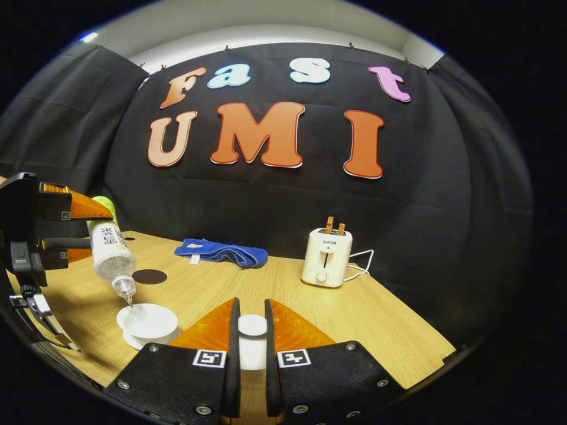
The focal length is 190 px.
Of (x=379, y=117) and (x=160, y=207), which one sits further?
(x=160, y=207)

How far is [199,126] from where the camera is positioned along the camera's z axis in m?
0.705

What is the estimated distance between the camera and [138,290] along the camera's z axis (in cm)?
29.8

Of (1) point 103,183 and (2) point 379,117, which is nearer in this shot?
(2) point 379,117

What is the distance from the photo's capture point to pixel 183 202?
74.6cm

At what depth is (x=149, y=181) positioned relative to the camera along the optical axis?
73.8cm

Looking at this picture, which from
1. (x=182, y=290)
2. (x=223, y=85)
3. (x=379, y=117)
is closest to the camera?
(x=182, y=290)

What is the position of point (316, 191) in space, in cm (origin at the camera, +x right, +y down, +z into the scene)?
(12.0, -8.6, 67.2)

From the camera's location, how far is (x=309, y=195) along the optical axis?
677 millimetres

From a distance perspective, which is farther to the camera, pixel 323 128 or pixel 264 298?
pixel 323 128

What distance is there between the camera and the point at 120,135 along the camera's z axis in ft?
2.472

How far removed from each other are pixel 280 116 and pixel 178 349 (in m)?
0.791

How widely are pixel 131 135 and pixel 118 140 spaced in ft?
0.468

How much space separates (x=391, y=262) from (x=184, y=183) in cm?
94.8

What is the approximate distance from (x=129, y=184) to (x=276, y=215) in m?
0.816

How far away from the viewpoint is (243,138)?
2.257 feet

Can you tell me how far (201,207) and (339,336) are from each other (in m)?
0.718

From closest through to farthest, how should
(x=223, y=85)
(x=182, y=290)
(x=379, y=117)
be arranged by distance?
1. (x=182, y=290)
2. (x=379, y=117)
3. (x=223, y=85)

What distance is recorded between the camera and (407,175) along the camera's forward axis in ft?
1.965

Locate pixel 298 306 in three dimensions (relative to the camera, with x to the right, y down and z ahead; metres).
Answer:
(0.041, 0.233, 0.369)

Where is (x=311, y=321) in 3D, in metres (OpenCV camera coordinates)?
(0.064, 0.235, 0.305)

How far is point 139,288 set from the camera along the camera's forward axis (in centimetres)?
30.7

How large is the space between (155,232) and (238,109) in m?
0.780
